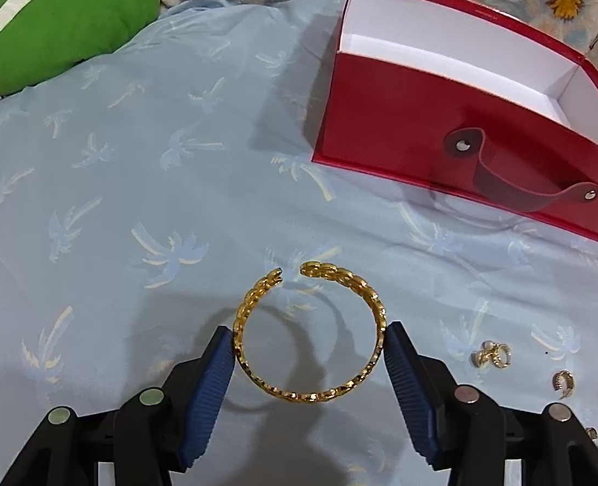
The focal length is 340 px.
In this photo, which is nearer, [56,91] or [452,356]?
[452,356]

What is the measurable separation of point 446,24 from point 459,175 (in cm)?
24.3

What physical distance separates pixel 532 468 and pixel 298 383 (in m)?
0.12

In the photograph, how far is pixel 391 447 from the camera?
135mm

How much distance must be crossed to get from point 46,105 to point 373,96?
35.0 centimetres

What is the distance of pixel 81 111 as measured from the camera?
0.27 m

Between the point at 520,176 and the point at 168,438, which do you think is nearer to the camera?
the point at 168,438

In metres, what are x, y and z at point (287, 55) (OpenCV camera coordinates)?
(-0.013, -0.209, 0.332)

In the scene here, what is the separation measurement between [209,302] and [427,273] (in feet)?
0.42

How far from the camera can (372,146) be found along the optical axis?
0.737ft

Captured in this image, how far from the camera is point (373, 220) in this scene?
0.21 meters

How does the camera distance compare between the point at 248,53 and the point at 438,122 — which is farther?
the point at 248,53

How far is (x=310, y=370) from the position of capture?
0.16 m

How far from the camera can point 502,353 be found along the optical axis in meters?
0.17

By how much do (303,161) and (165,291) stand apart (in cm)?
13.5

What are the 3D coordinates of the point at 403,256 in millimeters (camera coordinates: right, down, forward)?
(64, 9, 199)

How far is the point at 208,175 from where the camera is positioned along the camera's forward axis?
0.23 m

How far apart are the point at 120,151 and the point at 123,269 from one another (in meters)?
0.11

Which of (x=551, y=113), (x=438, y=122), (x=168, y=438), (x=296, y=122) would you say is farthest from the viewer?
(x=551, y=113)

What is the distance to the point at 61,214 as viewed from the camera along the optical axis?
0.638 feet

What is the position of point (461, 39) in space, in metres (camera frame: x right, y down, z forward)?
(0.202, -0.256, 0.328)

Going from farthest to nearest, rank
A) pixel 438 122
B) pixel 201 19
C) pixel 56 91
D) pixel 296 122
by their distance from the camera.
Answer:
pixel 201 19 → pixel 56 91 → pixel 296 122 → pixel 438 122

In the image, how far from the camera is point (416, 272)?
0.19 meters
